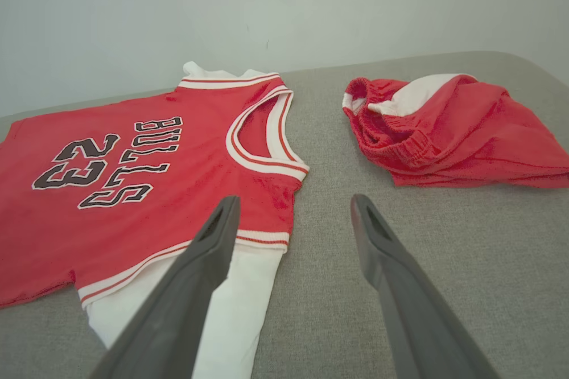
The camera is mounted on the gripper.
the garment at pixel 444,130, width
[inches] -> 6.5 inches
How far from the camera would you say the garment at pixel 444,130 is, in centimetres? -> 22.9 centimetres
